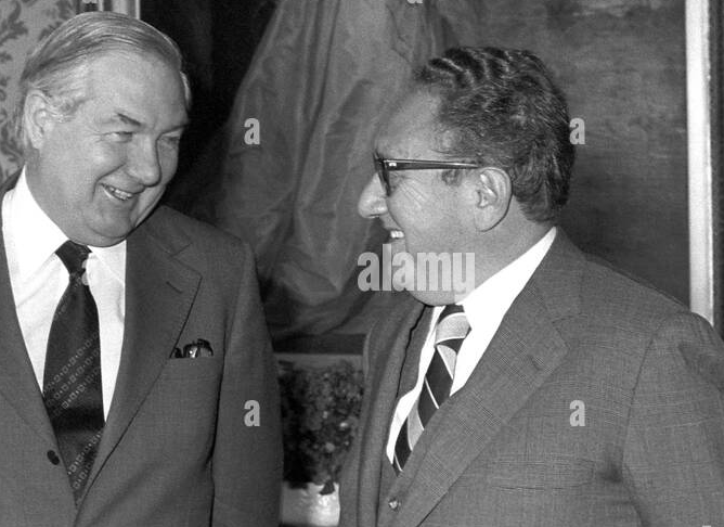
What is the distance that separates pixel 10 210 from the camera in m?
2.45

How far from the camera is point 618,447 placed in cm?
199

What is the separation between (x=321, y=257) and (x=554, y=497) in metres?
2.67

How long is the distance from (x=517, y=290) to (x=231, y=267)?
64cm

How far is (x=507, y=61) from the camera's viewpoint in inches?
83.9

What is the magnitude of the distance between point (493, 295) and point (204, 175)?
2693 mm

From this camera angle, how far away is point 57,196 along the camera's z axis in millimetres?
2384

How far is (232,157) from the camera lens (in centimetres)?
469

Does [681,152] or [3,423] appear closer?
[3,423]

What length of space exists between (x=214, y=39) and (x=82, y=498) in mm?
2643

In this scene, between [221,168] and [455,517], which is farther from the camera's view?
[221,168]

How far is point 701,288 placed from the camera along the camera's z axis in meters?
4.24

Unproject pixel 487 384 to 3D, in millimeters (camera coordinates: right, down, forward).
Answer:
(184, 178, 2061)

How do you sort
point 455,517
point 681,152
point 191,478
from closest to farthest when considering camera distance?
point 455,517 < point 191,478 < point 681,152

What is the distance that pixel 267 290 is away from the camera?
15.2 ft

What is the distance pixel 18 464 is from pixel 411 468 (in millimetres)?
660

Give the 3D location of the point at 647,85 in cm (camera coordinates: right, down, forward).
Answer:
(86, -54, 426)

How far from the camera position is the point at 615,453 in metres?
1.99

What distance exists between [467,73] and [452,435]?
1.78 ft

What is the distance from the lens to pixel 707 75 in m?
4.20

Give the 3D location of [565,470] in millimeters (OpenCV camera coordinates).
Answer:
(291, 295, 1995)

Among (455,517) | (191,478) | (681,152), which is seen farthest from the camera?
(681,152)

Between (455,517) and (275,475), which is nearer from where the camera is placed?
(455,517)
